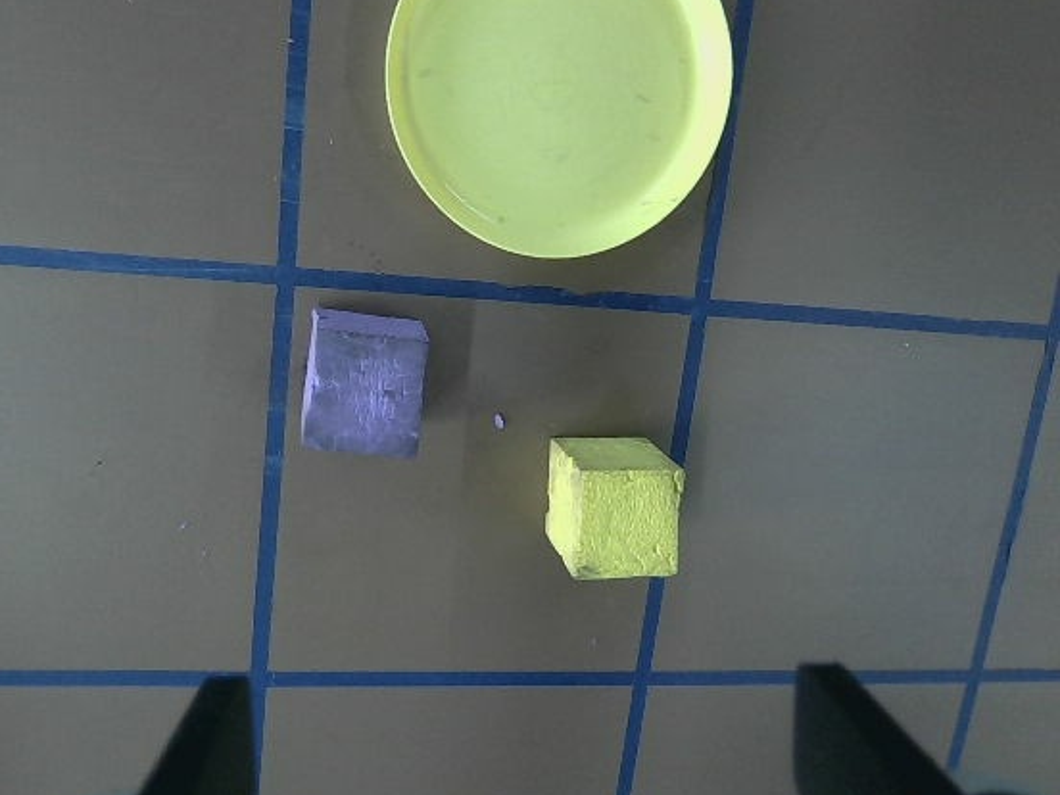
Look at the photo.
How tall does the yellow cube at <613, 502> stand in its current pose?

6.3 cm

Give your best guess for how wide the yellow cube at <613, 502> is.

7.3 cm

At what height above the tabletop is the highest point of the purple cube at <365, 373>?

5.9 cm

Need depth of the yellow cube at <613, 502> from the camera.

46.9 cm

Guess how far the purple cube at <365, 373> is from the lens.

43.7 cm

